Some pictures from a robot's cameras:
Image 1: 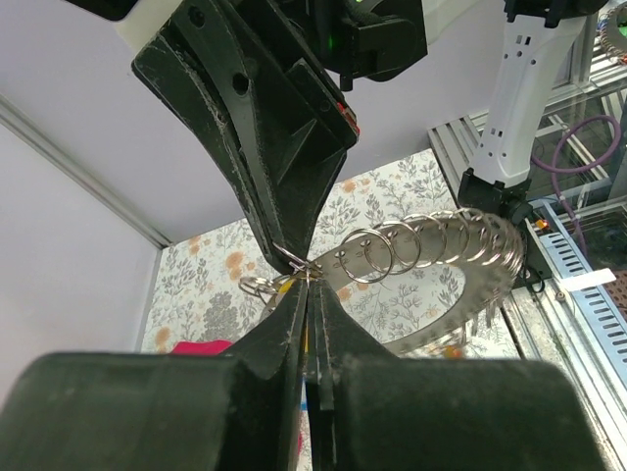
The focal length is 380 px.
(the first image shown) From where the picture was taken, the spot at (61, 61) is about 663 mm away.
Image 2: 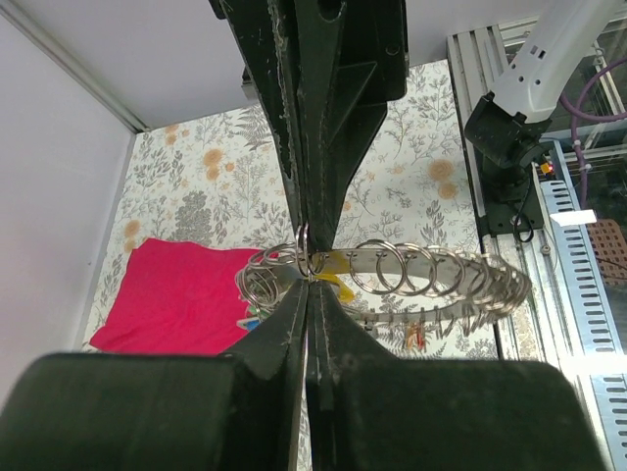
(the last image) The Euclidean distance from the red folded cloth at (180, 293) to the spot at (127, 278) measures 132 mm.
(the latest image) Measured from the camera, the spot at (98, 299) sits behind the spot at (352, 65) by 578 mm.
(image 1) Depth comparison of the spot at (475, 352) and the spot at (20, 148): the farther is the spot at (20, 148).
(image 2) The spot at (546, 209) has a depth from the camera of 533 mm.
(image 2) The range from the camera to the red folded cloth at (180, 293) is 651 mm.
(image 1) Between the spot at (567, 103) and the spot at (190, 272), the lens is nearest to the spot at (567, 103).
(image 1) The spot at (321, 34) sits 266 mm from the camera.
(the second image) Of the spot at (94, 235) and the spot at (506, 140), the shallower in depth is the spot at (506, 140).
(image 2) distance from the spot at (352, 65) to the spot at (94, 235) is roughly 802 mm
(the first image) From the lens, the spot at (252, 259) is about 832 mm away.
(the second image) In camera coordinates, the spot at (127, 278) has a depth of 705 mm.
